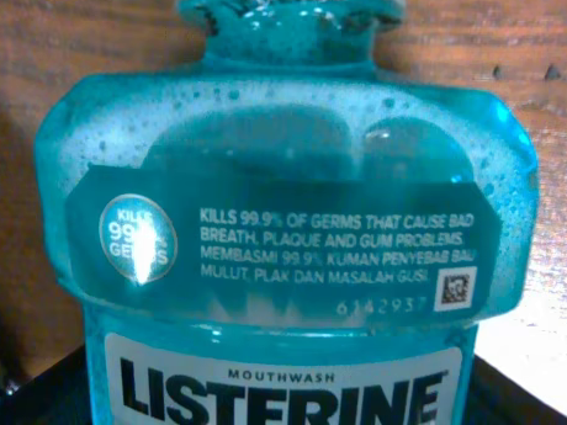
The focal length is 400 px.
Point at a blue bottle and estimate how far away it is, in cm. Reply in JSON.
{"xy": [290, 195], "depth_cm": 5.0}
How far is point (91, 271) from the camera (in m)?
0.06
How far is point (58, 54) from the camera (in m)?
0.08
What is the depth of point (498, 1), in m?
0.08
